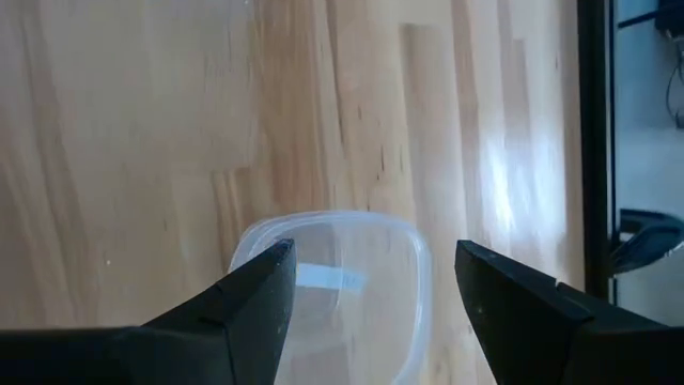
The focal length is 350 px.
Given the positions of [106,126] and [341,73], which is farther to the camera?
[341,73]

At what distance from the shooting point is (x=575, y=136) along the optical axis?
29.3 centimetres

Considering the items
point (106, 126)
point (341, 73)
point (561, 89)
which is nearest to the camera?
point (106, 126)

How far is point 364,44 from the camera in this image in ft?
0.64

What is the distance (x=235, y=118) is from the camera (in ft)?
0.55

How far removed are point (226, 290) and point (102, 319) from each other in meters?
0.11

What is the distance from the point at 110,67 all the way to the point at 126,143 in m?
0.03

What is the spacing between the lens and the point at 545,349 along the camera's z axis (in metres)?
0.07

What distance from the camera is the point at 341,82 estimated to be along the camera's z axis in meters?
0.19

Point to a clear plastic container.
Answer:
(337, 283)

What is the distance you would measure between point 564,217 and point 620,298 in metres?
0.09

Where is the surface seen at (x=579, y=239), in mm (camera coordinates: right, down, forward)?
(207, 40, 304)

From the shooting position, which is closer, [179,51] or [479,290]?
[479,290]

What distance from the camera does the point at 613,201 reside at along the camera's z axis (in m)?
0.29

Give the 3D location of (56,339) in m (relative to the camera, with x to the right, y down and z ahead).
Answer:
(-0.030, 0.015, 0.035)

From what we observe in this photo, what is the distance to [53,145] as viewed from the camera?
0.14 meters

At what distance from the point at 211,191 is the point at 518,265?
133mm

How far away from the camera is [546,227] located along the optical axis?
11.11 inches
